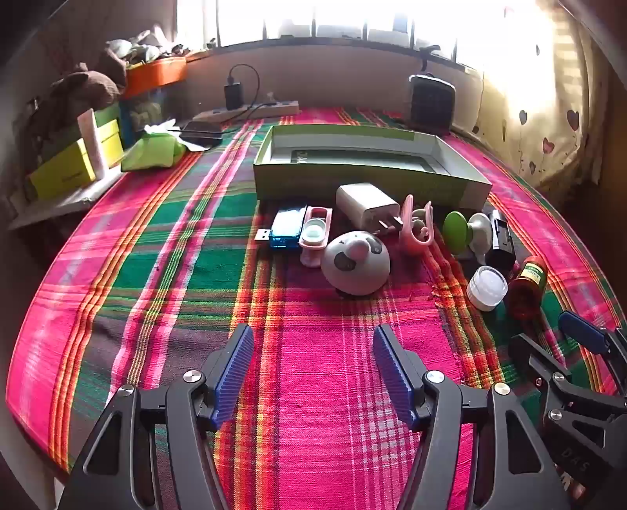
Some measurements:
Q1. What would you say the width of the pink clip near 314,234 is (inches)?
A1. Approximately 0.7 inches

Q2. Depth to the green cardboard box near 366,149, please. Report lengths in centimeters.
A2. Approximately 30.2 centimeters

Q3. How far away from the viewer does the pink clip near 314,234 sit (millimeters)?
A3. Approximately 148 millimeters

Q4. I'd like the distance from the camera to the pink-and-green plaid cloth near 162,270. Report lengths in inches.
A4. Approximately 6.1 inches

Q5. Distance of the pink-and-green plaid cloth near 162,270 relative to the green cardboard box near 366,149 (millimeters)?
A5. Approximately 290 millimeters

